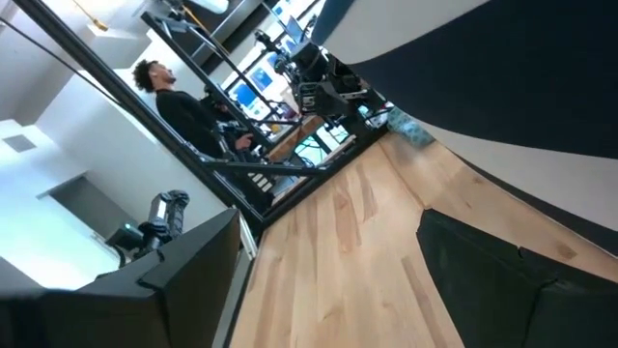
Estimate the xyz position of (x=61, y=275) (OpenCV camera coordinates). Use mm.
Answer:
(-2263, 926, 2848)

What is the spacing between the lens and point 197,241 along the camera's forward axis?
79 millimetres

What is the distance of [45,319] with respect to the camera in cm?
3.5

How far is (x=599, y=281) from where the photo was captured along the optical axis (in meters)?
0.061

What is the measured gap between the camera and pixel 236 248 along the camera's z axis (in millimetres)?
102

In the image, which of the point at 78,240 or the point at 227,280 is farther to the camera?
the point at 78,240

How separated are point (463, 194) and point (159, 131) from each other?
24.81 inches

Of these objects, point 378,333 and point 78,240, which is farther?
point 78,240

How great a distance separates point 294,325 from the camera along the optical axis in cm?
42.6

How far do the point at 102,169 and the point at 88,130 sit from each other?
45.0 centimetres

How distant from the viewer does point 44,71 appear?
10.344ft

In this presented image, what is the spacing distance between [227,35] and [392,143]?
3.251 m

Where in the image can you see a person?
(189, 97)

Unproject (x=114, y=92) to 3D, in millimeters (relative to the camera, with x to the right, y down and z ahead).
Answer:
(-412, -173, 663)

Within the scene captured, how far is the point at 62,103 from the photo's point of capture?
133.70 inches

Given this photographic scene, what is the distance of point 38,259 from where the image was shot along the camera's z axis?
2783 millimetres

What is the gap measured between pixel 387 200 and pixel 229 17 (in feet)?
11.333
